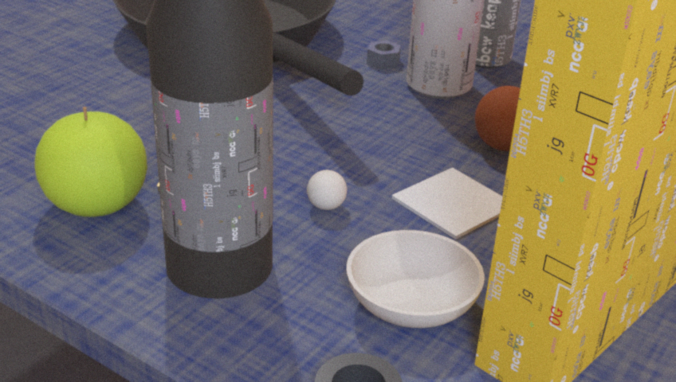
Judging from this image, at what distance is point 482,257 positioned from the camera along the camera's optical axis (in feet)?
2.198

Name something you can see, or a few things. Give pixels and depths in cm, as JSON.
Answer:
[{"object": "nut", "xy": [383, 54], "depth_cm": 92.5}, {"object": "bowl", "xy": [414, 278], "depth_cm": 64.0}]

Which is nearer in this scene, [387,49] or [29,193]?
[29,193]

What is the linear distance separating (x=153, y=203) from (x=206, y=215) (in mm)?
145

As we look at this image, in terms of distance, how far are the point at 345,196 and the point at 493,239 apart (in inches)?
4.67

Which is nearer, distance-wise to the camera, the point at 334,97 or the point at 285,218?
the point at 285,218

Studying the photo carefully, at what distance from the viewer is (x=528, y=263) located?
0.509m

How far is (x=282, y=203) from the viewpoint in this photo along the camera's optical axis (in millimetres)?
720

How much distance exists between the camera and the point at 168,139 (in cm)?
56.1

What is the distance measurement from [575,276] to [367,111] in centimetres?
39.7

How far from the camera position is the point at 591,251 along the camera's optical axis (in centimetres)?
49.5

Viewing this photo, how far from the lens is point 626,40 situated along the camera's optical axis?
16.35 inches

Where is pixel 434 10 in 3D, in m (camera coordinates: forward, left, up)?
(0.832, -0.088, 0.166)

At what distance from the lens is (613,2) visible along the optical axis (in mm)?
413

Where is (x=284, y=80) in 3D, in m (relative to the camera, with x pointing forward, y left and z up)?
(0.903, 0.053, 0.110)

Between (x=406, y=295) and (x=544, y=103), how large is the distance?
0.208m

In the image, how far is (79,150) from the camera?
25.48 inches

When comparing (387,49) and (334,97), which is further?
(387,49)
